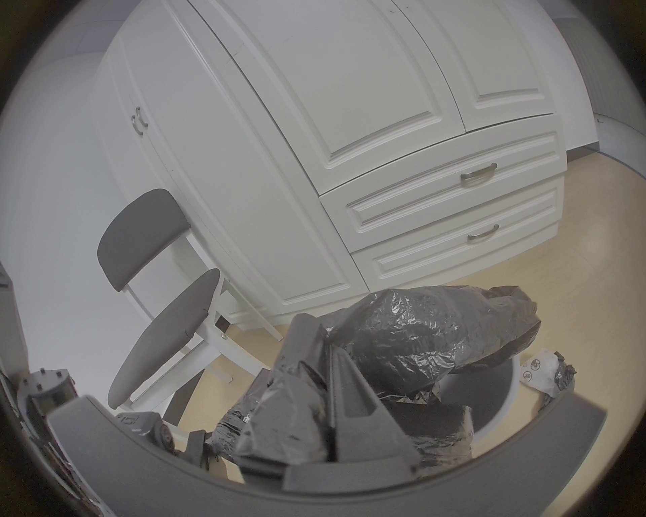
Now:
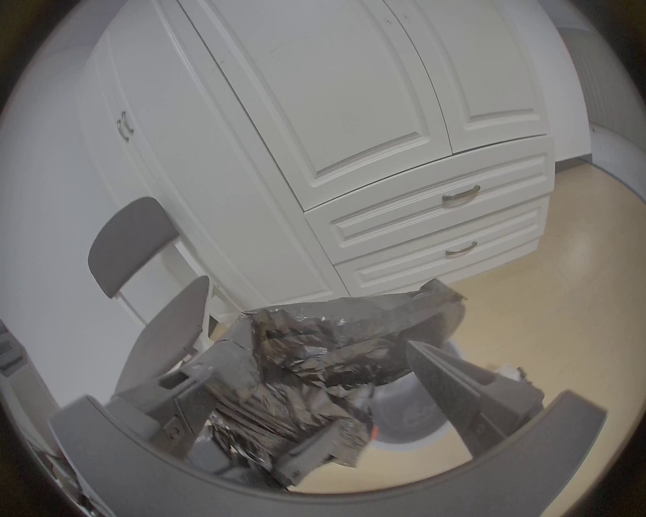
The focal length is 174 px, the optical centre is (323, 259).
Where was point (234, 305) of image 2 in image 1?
[246, 302]
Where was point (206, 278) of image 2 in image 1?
[216, 271]
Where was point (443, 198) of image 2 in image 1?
[461, 177]
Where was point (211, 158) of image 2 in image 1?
[225, 146]
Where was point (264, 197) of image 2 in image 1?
[278, 182]
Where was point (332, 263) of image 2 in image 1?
[349, 251]
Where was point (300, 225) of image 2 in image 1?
[315, 210]
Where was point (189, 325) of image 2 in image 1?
[195, 309]
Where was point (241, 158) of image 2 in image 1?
[255, 144]
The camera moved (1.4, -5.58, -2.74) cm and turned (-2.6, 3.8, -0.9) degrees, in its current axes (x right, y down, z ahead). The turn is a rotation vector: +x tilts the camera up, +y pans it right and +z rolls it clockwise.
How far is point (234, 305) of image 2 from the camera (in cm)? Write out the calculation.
Same point in image 1: (246, 302)
Lens distortion: too large to triangulate
Estimated depth ≈ 64.4 cm
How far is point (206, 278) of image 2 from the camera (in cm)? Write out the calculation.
Same point in image 1: (216, 271)
Lens distortion: too large to triangulate
Estimated depth ≈ 51.5 cm
